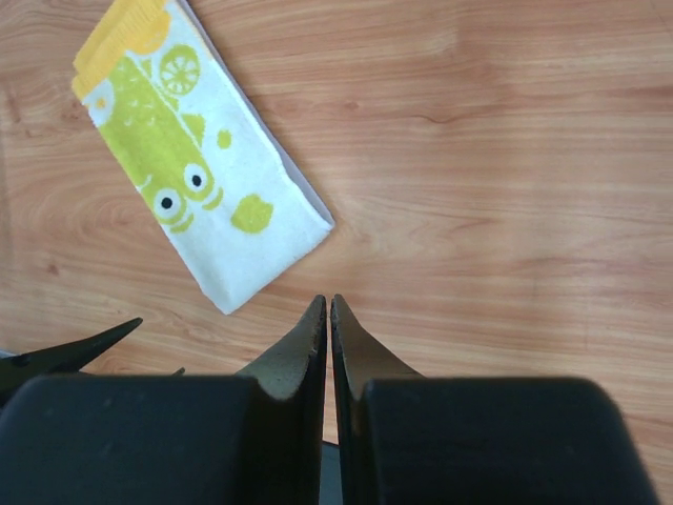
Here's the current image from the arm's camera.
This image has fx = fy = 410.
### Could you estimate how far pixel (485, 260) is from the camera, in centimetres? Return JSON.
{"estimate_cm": 25.6}

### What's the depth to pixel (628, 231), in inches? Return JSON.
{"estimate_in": 8.8}

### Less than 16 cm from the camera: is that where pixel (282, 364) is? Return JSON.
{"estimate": true}

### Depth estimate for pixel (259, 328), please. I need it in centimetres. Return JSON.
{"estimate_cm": 33.8}

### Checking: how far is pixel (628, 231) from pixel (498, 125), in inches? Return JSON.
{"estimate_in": 3.6}

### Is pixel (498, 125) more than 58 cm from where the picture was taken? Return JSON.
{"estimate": false}

